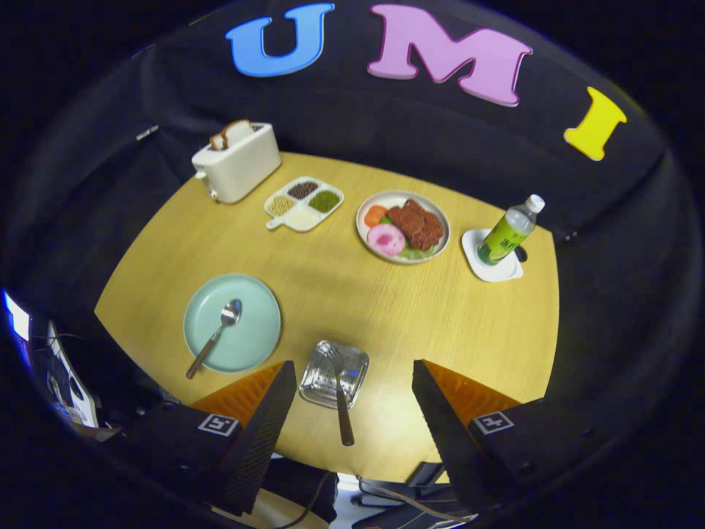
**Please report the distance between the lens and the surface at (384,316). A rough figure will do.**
402 mm.

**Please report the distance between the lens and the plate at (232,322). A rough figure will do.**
386 mm.

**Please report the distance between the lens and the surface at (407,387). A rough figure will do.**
335 mm.

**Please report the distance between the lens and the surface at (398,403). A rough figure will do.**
320 mm.

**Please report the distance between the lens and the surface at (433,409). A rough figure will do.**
98 mm.

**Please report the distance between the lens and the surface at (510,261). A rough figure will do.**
436 mm.

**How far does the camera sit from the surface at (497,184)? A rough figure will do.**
558 mm.

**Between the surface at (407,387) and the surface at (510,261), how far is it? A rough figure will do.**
359 mm.

